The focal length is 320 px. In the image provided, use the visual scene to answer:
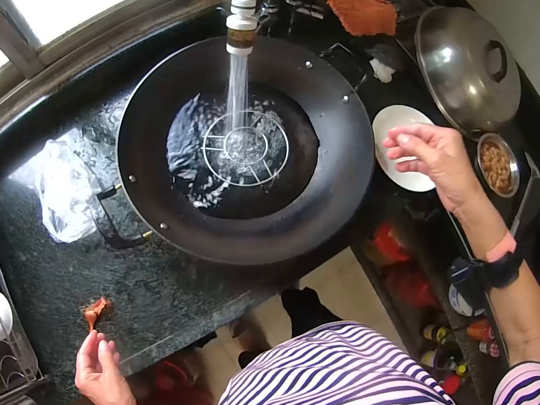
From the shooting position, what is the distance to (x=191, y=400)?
35.48 inches

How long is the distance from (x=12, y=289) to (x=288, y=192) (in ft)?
1.961

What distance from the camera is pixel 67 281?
48.7 centimetres

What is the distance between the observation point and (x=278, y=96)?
2.129 ft

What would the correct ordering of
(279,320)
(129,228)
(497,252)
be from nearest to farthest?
1. (497,252)
2. (129,228)
3. (279,320)

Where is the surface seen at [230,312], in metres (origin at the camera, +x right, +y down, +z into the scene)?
(-0.065, 0.185, 0.508)

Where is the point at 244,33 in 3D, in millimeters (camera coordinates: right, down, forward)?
(-32, -250, 422)

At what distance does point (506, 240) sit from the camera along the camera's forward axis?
29.0cm

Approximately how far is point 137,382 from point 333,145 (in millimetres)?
1024

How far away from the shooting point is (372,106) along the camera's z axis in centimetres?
66.1

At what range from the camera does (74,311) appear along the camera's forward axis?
0.477 m

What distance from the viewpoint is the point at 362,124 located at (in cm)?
55.4

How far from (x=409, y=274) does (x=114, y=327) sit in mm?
1058

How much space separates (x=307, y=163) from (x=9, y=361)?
2.355 ft

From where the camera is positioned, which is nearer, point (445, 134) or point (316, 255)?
point (445, 134)

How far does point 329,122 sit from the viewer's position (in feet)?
1.982

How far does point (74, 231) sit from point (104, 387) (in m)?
0.286

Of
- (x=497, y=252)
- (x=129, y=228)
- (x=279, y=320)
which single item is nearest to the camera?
(x=497, y=252)

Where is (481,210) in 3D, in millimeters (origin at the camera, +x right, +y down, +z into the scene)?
(235, 5, 294)

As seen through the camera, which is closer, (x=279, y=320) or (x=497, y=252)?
(x=497, y=252)

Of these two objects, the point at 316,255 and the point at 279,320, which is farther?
the point at 279,320

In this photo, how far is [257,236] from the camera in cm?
52.4

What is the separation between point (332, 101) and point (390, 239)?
71.4 cm
